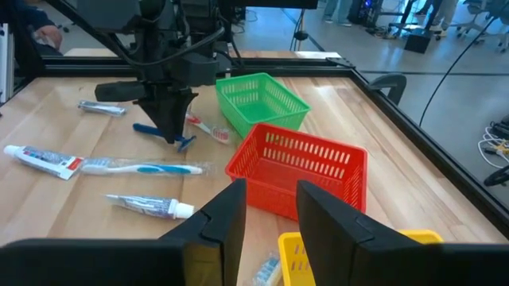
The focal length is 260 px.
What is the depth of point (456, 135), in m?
1.987
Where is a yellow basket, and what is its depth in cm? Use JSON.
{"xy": [297, 274], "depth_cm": 24.9}
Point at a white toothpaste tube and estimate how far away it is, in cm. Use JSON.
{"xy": [59, 164], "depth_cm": 34.4}
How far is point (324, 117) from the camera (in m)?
0.492
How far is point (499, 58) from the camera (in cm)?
348.1
